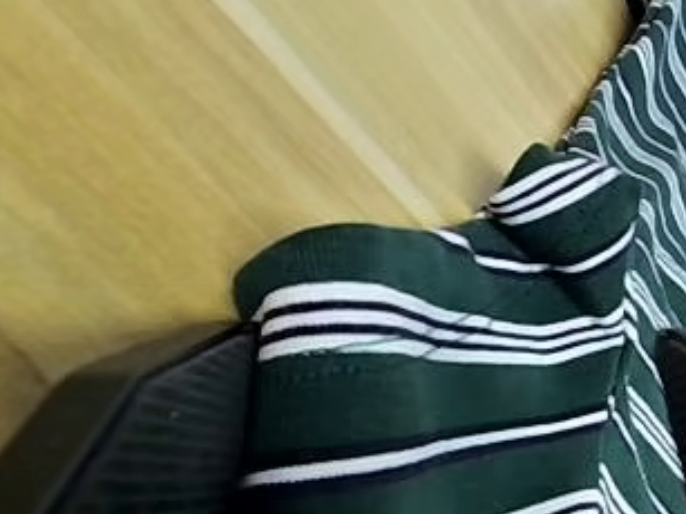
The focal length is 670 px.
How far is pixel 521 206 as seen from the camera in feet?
0.464

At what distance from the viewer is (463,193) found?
0.490ft

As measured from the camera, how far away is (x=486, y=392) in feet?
0.395

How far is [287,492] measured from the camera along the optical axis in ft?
0.304

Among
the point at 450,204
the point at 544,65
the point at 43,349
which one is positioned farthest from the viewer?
the point at 544,65

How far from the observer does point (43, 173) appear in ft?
0.295

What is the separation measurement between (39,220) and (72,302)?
1.1cm

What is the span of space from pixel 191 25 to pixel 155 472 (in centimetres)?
7.1

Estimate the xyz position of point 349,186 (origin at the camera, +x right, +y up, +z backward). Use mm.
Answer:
(1, 13, -126)

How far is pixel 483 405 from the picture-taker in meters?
0.119

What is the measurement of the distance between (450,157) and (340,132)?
0.033m

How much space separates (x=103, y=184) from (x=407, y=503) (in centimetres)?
6.2

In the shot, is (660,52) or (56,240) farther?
(660,52)

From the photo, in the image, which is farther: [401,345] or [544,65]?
[544,65]

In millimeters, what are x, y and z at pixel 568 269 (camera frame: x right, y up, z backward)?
(49, -3, -142)

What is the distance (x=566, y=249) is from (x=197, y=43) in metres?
0.083

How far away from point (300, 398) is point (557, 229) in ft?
0.238

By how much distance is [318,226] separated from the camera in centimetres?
11.1

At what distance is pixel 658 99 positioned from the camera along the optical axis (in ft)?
0.759

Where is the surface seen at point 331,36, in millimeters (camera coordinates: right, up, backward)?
(-2, 43, -135)

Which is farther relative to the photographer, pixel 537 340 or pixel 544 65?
pixel 544 65

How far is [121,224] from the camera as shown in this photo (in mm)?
94

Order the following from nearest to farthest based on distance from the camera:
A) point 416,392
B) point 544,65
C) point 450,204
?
point 416,392
point 450,204
point 544,65
